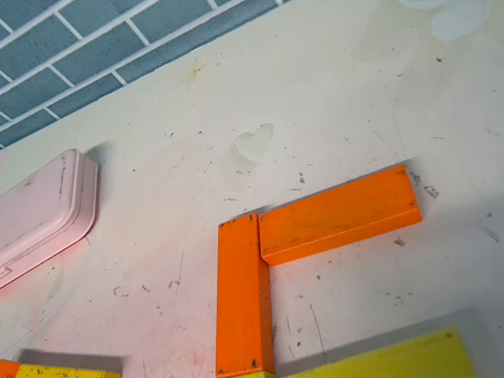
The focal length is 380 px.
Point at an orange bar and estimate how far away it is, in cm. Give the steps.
Position in the image: (366, 207)
Edges: (260, 241), (413, 192)
Apparent size = √((413 - 260)² + (241 - 192)²) = 161 px
Physical size ≈ 8.8 cm
Depth = focal length · physical size / apparent size = 380 · 8.8 / 161 = 20.8 cm
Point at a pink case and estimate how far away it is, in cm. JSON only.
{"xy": [40, 217], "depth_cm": 33.3}
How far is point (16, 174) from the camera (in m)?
0.469
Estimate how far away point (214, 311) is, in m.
0.240
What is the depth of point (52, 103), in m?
0.510
